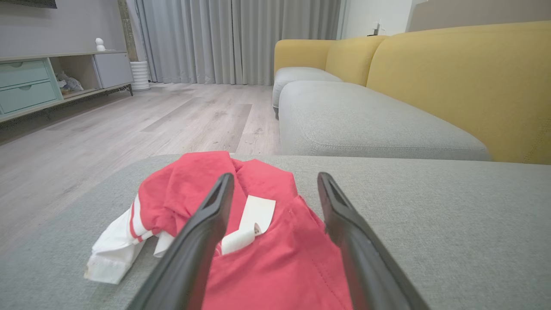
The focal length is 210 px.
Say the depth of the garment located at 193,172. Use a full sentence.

The camera sees the garment located at 193,172 at a depth of 20 cm.

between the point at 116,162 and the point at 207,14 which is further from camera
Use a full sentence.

Of the point at 116,162 and the point at 207,14, the one farther from the camera is the point at 207,14.

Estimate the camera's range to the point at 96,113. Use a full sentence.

The camera is separated from the point at 96,113 by 184 cm.

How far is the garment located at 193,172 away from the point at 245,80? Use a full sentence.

The point at 245,80 lies at a distance from the garment located at 193,172 of about 356 cm.

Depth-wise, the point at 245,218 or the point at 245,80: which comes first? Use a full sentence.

Of the point at 245,80 and the point at 245,218, the one nearer the lens is the point at 245,218.

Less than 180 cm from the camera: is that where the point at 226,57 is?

No

